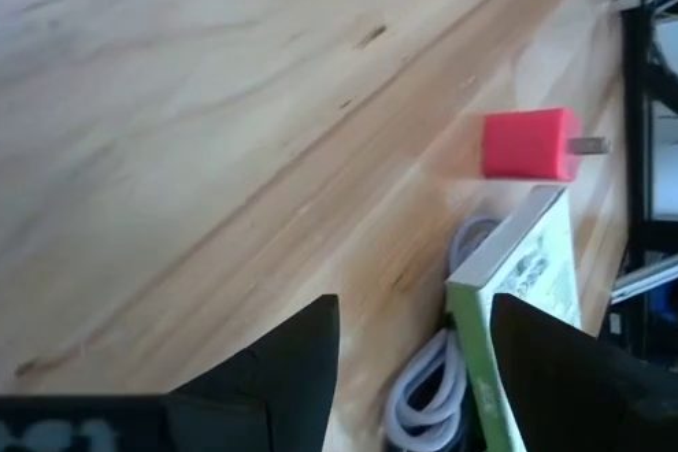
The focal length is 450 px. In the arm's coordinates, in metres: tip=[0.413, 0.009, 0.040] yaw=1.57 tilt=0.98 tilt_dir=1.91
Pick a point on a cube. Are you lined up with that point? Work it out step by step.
Cube: pixel (529, 141)
Where the gripper would land if lowered vertically: (300, 295)
Error right in the picture ≈ 0.115 m
Error up in the picture ≈ 0.056 m
Picture right, in the arm's axes = (cos(yaw), sin(yaw)) = (cos(1.57), sin(1.57)) = (0.001, 1.000)
Picture up, in the arm's axes = (-sin(yaw), cos(yaw)) = (-1.000, 0.001)
Move = error right · picture right + error up · picture up = 0.115 · (0.001, 1.000) + 0.056 · (-1.000, 0.001) = (-0.056, 0.115) m
New position = tip + move = (0.413, 0.009) + (-0.056, 0.115) = (0.357, 0.124) m
Length of the move = √((-0.056)² + 0.115²) = 0.128 m
Lined up (within 0.02 m)? 0.128 ≥ 0.02, so no
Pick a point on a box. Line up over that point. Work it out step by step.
Box: pixel (530, 260)
Where the gripper would land if lowered vertically: (300, 295)
Error right in the picture ≈ 0.085 m
Error up in the picture ≈ 0.004 m
Picture right, in the arm's axes = (cos(yaw), sin(yaw)) = (cos(1.57), sin(1.57)) = (0.001, 1.000)
Picture up, in the arm's axes = (-sin(yaw), cos(yaw)) = (-1.000, 0.001)
Move = error right · picture right + error up · picture up = 0.085 · (0.001, 1.000) + 0.004 · (-1.000, 0.001) = (-0.004, 0.085) m
New position = tip + move = (0.413, 0.009) + (-0.004, 0.085) = (0.409, 0.094) m
Length of the move = √((-0.004)² + 0.085²) = 0.085 m
Lined up before the move (within 0.02 m)? 0.085 ≥ 0.02, so no
